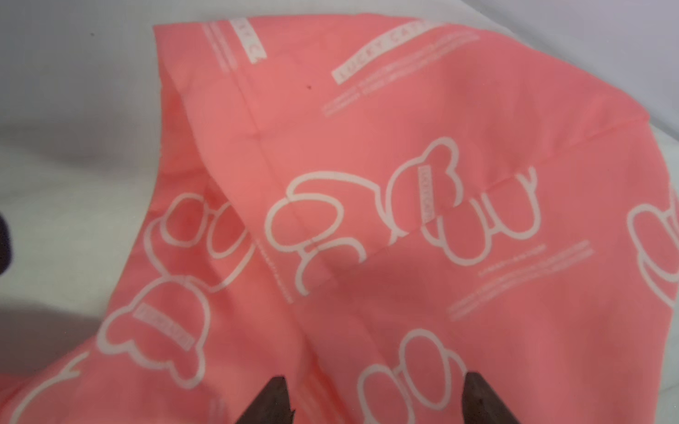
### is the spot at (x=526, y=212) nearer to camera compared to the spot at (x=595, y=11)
yes

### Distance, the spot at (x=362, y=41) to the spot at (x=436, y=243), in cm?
7.9 cm

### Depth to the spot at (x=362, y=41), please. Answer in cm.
12.3 cm

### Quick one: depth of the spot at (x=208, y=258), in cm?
13.2 cm

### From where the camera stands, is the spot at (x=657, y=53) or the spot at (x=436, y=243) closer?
the spot at (x=436, y=243)

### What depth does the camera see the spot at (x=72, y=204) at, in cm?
13.1 cm

